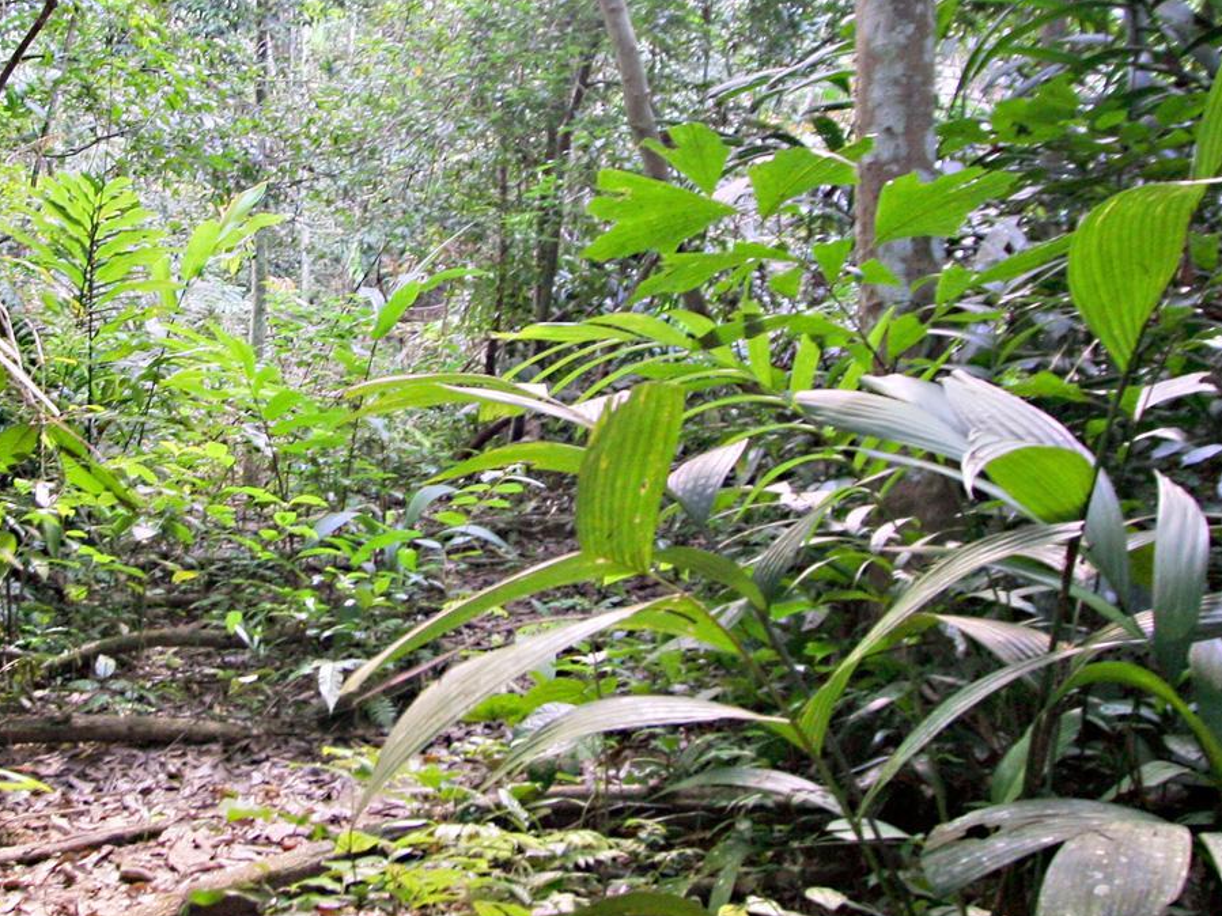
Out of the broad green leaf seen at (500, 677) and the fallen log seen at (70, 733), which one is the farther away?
the fallen log
